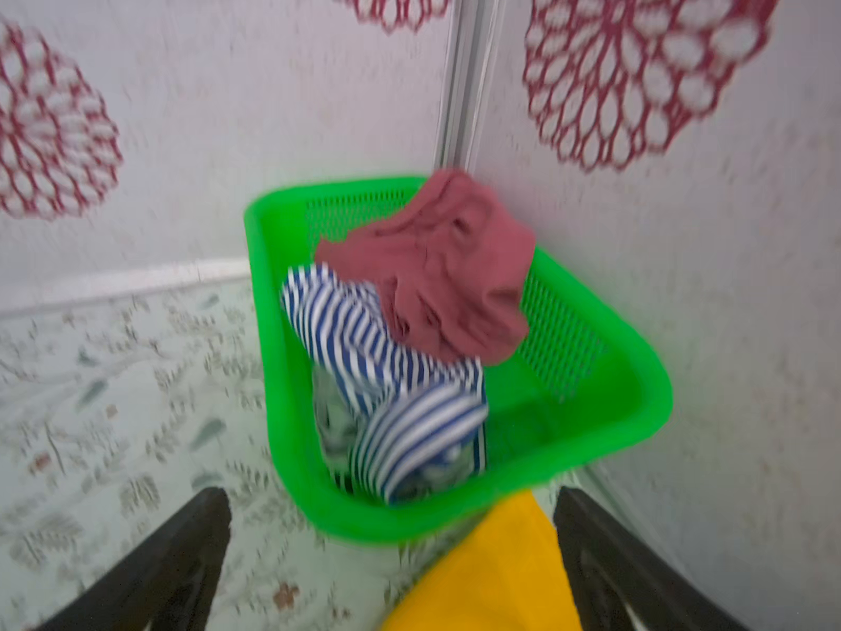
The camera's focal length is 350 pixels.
<question>Which way must you shift to be aligned with the yellow cloth at <494, 574>: left or right?</question>
<answer>right</answer>
<question>Is the separation between the green basket at <267, 327> and the tool tip below 40 centimetres?</question>
<answer>yes</answer>
<question>vertical gripper-frame offset to the yellow cloth at <494, 574>? Report lengths in cm. Number only. Count up as positive.</question>
<answer>-14.9</answer>
<question>I'd like the distance from the camera to the yellow cloth at <494, 574>. Report lengths in cm. Number only.</question>
<answer>22.1</answer>
